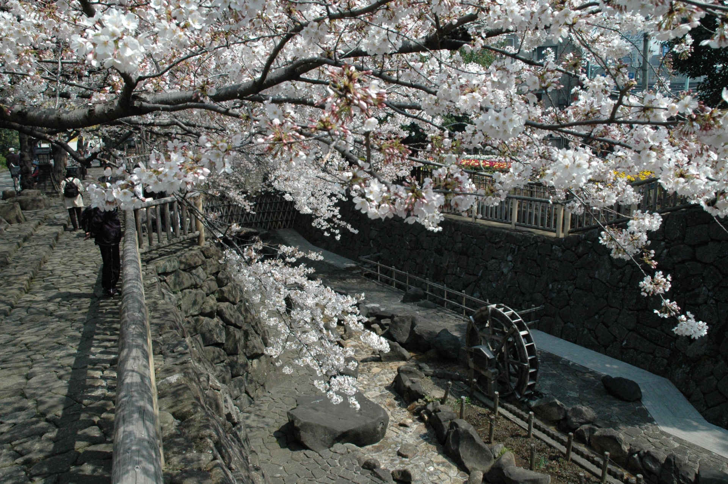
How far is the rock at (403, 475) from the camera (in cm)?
684.8
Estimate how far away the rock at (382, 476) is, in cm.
680.5
